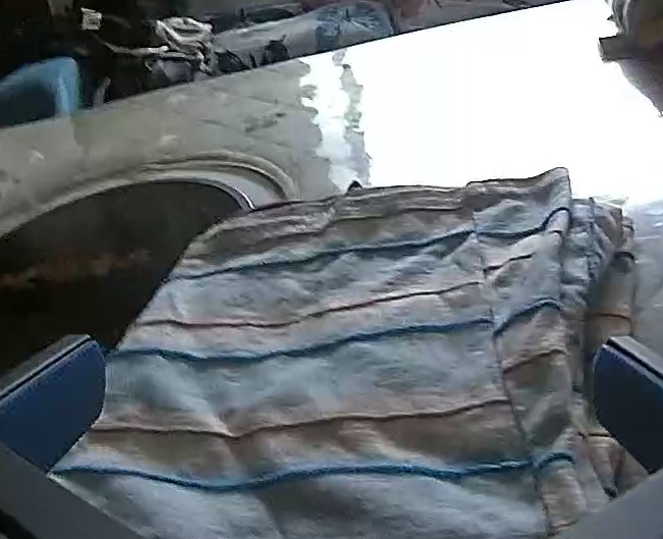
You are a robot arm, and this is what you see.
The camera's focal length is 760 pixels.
How far from the camera would you say the spot at (312, 281) is in m?
It's about 0.329 m away.

How far is the spot at (246, 66) away from the spot at (312, 281) in m?
It's about 1.621 m.

Say which is more distant from the camera: the spot at (246, 66) or the spot at (460, 496).
the spot at (246, 66)

